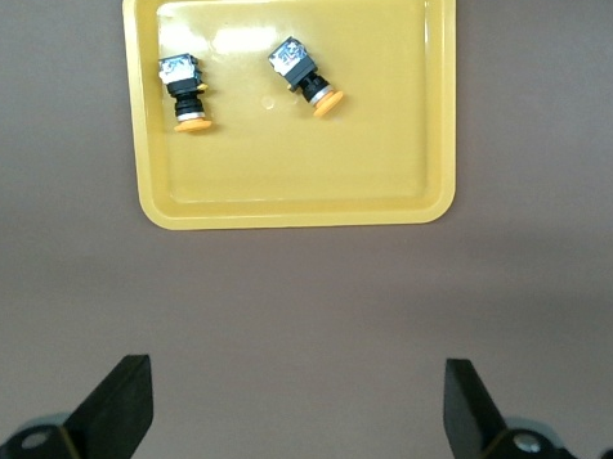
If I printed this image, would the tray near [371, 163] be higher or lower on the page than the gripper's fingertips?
higher

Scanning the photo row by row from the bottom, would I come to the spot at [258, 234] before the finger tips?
no

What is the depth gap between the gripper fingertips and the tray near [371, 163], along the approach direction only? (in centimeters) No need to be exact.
39cm

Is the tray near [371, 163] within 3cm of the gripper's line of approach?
no

